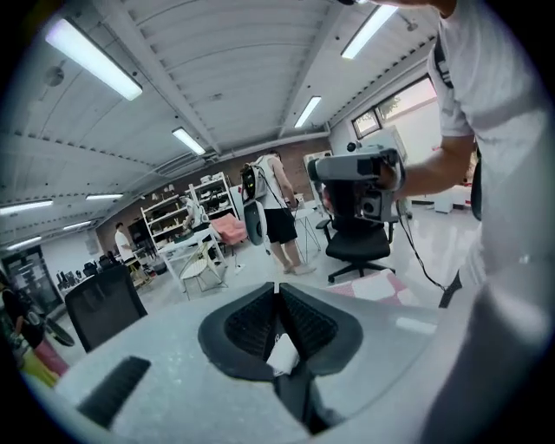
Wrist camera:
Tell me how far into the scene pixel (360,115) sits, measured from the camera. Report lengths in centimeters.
~302.8 centimeters
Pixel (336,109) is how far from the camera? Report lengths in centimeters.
~308.8 centimeters
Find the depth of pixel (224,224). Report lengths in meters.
~3.218 meters
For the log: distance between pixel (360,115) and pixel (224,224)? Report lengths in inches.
~202.8 inches
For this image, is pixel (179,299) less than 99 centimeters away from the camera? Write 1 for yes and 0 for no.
0
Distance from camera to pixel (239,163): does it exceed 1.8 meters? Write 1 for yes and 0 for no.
1
